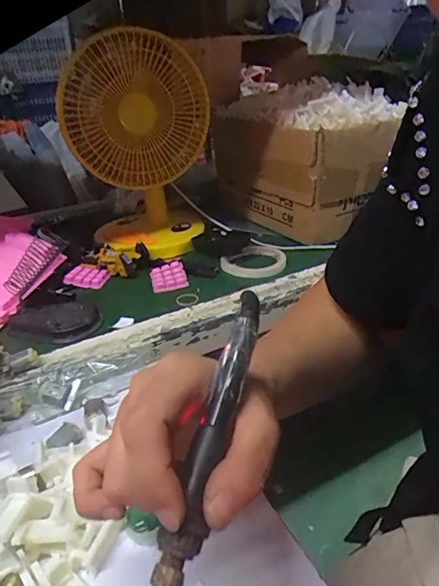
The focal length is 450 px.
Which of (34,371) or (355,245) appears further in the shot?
(34,371)

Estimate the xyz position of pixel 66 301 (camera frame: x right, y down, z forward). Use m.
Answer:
(-0.208, 0.012, 0.611)

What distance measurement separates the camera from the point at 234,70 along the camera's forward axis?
2.00 metres

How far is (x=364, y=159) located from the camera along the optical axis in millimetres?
703

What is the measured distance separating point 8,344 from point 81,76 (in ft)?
1.28

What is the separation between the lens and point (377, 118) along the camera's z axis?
689mm

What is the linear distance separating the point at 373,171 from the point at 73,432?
58.6 centimetres

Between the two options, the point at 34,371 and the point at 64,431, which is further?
the point at 34,371

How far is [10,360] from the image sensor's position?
0.47 metres

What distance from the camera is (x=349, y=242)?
0.39 metres

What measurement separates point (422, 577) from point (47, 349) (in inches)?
16.39

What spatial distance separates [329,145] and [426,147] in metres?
0.42

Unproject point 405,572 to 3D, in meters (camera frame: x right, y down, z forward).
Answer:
(0.141, 0.213, 0.342)

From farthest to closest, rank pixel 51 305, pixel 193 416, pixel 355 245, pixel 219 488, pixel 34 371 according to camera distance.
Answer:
1. pixel 51 305
2. pixel 34 371
3. pixel 355 245
4. pixel 193 416
5. pixel 219 488

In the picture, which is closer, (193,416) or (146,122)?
(193,416)

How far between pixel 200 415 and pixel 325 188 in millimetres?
546

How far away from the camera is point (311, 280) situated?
604 mm

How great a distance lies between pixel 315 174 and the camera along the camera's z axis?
67.1 cm

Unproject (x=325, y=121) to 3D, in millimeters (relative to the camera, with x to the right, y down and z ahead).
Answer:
(162, -262, 689)

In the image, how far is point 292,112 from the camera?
0.70m

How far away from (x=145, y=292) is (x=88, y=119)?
0.26m

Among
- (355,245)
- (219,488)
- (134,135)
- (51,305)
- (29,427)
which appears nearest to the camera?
(219,488)

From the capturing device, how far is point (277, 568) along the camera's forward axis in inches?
11.59
